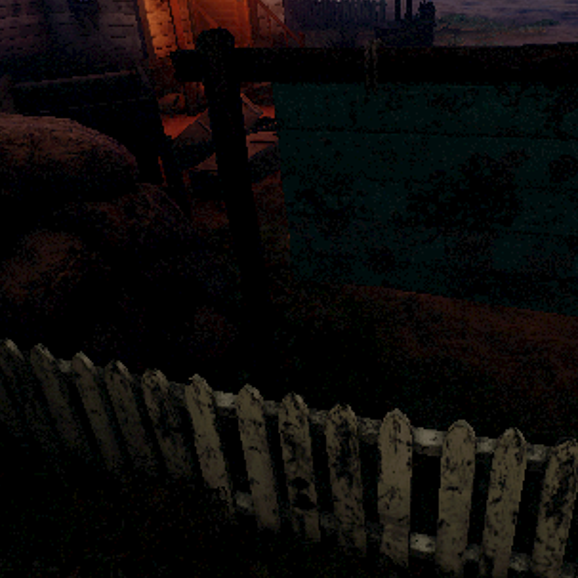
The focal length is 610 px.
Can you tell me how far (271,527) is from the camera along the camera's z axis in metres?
3.26

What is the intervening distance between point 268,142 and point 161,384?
666 centimetres

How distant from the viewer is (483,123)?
2.98 meters

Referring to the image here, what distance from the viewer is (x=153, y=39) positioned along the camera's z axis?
13.3 meters

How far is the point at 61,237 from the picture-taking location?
4337 millimetres

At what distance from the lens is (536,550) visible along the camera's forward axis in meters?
2.62

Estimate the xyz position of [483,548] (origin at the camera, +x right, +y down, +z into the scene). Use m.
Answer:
(0.93, 1.25, 2.73)

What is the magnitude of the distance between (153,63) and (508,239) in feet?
38.1

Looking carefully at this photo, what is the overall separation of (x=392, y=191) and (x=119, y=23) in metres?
12.0

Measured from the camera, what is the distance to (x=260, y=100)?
1342 centimetres

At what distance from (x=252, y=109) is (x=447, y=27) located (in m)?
14.0

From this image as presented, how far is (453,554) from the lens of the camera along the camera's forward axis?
283 cm

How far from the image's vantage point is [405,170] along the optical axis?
325cm

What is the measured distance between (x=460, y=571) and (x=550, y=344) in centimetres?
233

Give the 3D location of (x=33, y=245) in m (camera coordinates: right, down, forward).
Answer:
(-1.74, -0.26, 4.36)

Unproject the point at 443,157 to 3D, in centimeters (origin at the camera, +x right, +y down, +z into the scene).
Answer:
(78, -63, 313)

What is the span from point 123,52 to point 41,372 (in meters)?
11.9

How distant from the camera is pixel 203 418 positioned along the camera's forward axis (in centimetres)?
306
